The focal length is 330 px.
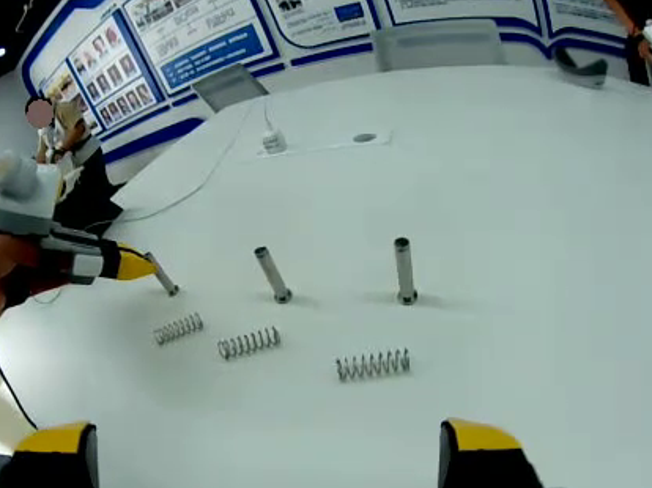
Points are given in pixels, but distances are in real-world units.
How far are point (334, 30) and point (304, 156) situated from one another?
6.062 ft

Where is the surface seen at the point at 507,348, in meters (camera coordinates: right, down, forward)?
(0.133, 0.070, 0.203)

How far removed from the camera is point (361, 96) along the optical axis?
2.568 feet

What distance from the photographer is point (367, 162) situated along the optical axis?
472mm

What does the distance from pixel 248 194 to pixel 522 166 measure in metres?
0.401

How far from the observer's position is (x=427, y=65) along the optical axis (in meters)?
0.931

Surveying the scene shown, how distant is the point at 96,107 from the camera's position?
2794mm

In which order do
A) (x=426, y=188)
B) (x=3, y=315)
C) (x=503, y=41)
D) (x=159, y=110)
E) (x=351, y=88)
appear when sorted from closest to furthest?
(x=426, y=188) → (x=3, y=315) → (x=351, y=88) → (x=503, y=41) → (x=159, y=110)

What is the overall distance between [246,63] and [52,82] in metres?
2.752

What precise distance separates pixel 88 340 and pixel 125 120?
3397 mm

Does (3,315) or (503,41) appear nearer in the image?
(3,315)

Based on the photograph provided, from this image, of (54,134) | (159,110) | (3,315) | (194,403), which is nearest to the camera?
(194,403)

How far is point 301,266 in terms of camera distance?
33.0 cm

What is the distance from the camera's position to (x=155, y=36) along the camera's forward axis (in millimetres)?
2145

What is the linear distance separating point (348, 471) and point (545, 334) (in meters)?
0.169

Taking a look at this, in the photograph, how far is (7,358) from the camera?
1.107 ft

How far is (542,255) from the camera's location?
10.13 inches

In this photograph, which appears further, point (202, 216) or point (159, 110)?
point (159, 110)

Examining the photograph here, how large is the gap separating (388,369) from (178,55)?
290.8 centimetres

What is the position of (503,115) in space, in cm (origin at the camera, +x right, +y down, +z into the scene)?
(33.0, -23.5, 51.2)

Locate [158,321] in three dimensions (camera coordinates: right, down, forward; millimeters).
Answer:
(-180, 84, 318)

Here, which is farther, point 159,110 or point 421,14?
point 159,110

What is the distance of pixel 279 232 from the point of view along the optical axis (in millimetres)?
391
